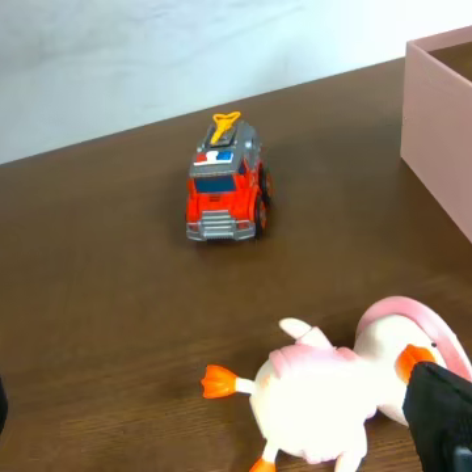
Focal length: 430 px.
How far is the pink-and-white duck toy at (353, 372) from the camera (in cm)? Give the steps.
Actual size ≈ 10.2 cm
Opposite edges: (261, 431), (440, 317)
Size in the image = √((440 − 261)² + (431 − 317)²) = 212 px
Distance = focal length × actual size / size in the image = 430 × 10.2 / 212 = 20.7 cm
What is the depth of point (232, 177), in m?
0.32
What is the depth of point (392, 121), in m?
0.44
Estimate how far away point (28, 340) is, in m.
0.33
